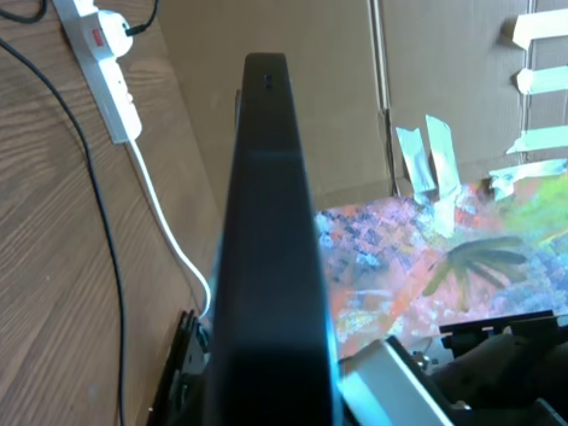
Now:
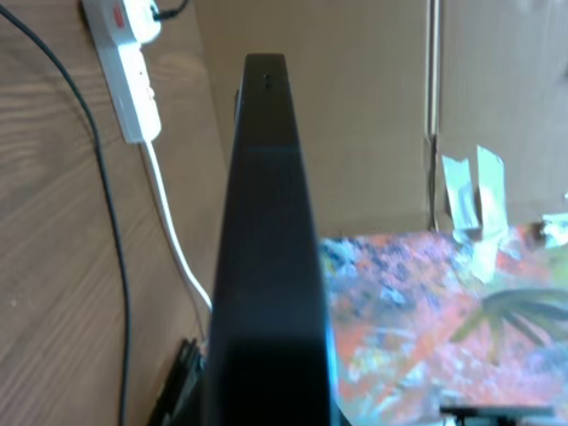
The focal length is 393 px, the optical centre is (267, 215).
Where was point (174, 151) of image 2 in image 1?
[154, 147]
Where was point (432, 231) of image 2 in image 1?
[395, 196]
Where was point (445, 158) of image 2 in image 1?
[399, 129]
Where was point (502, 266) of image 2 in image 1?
[460, 221]
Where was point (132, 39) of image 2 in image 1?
[110, 54]
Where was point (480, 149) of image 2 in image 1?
[428, 117]
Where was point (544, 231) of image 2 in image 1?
[492, 185]
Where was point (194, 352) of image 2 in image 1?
[193, 321]
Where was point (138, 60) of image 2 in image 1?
[116, 71]
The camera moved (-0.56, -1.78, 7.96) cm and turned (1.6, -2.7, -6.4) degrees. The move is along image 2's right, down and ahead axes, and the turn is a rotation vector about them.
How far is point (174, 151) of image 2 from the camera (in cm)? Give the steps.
Match in image 1: (154, 147)
Lens distortion: small
Without the rotation = (154, 147) rotated by (-1.6, 2.7, 6.4) degrees = (182, 148)
Parallax in x = 182 - 174 = 8 px, too small to triangulate
Depth ≈ 58.5 cm
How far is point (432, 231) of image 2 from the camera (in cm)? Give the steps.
Match in image 1: (395, 196)
Lens distortion: small
Without the rotation = (395, 196) rotated by (-1.6, 2.7, 6.4) degrees = (416, 222)
Parallax in x = 416 - 432 = -16 px
Pixels from centre = 416 - 267 = 149 px
Depth = (focal length * move right - pixels from centre * move ahead) / parallax = (393 * (-0.56) - 149 * 7.96) / (-16) = (-220.08 - 1186.04) / (-16) = -1406.12 / (-16) = 87.9 cm
